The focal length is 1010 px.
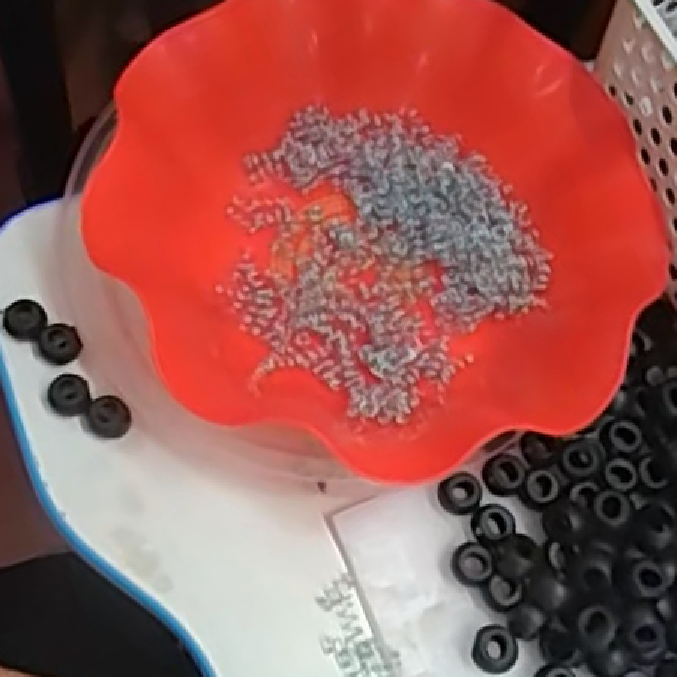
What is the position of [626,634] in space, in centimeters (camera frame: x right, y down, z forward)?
(10.8, 11.1, 38.2)

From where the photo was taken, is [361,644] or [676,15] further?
[676,15]

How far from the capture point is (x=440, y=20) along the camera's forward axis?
46.9 cm

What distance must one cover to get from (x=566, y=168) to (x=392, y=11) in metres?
0.109

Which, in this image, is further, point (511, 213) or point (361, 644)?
point (511, 213)

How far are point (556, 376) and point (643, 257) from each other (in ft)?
0.206

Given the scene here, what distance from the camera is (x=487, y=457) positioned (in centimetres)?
42.3

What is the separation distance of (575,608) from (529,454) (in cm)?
6.9

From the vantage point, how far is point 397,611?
0.405m

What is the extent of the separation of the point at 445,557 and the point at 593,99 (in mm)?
206

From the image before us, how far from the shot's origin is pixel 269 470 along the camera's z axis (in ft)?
1.382

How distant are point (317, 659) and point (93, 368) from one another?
0.152 m

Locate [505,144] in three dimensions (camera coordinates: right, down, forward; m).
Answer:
(0.078, -0.090, 0.474)

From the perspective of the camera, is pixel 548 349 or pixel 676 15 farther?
pixel 676 15

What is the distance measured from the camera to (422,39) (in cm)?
47.9

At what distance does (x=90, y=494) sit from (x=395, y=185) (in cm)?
19.3

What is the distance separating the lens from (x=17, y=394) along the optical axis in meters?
0.425

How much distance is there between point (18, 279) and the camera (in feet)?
1.443

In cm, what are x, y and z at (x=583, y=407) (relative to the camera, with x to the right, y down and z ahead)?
(9.2, 2.6, 38.4)

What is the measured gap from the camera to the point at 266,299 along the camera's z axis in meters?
0.446

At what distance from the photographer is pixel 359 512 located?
0.418m
